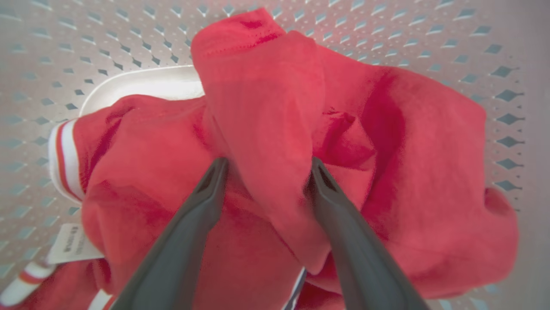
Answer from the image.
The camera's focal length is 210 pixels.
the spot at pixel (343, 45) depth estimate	138 mm
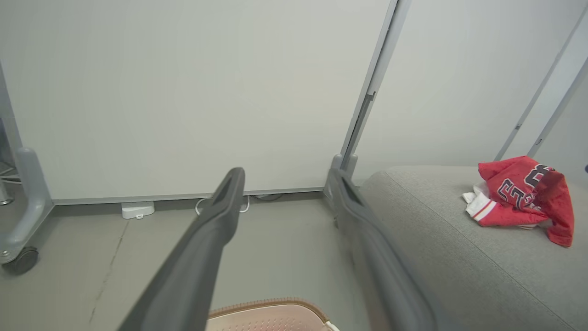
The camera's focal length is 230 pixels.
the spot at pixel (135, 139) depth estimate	620 mm
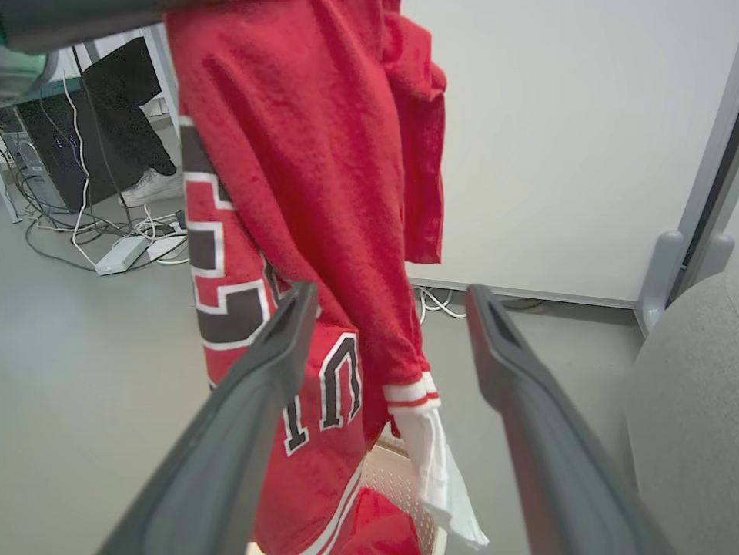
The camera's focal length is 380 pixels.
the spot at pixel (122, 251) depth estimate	1267 mm
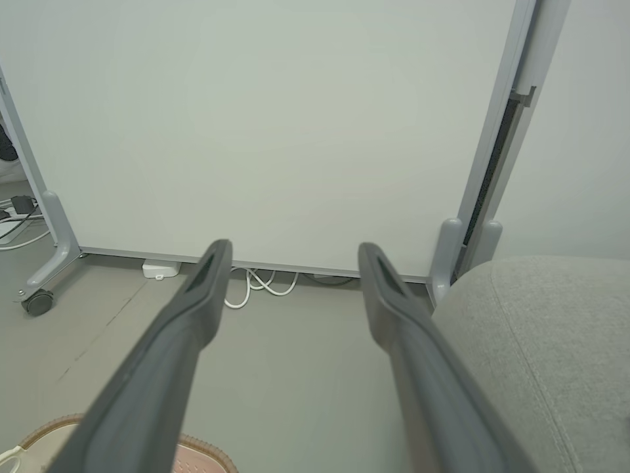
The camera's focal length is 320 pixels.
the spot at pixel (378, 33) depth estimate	522 mm
